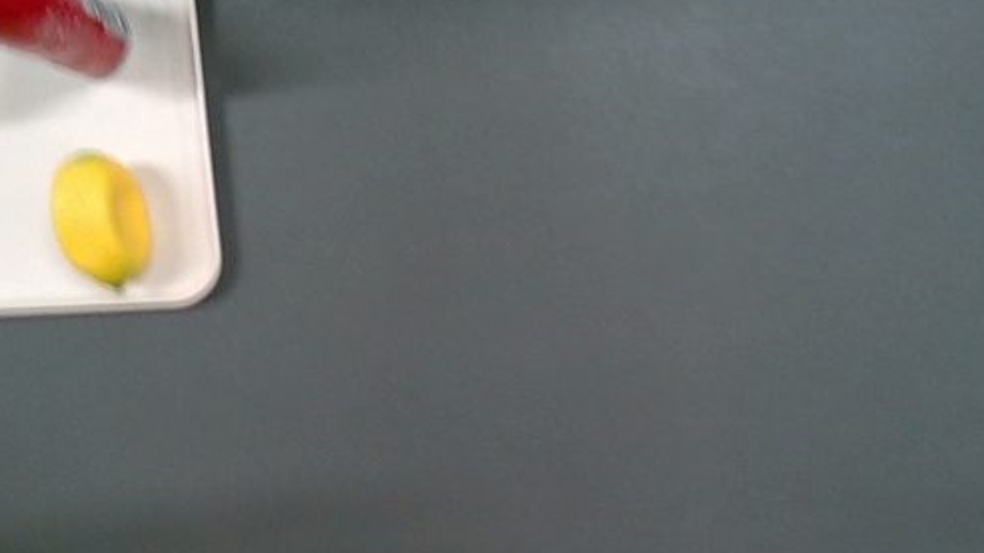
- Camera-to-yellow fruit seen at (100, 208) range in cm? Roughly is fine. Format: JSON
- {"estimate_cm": 47}
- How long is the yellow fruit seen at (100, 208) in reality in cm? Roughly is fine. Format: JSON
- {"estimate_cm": 8}
